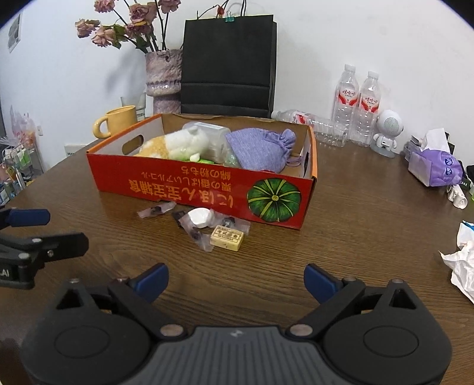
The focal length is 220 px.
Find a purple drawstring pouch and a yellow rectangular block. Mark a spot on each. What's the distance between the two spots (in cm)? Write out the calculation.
Purple drawstring pouch: at (259, 149), depth ≈ 33.0 cm
Yellow rectangular block: at (222, 237), depth ≈ 22.9 cm
Difference in the image plane ≈ 13.4 cm
Depth difference = 33.0 - 22.9 = 10.1 cm
Total distance = √(difference in the image plane² + depth difference²) = √(13.4² + 10.1²) = 16.8 cm
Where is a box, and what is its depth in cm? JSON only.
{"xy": [264, 197], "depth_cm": 23.9}
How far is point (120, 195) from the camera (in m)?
0.306
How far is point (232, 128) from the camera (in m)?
0.424
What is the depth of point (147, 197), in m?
0.291
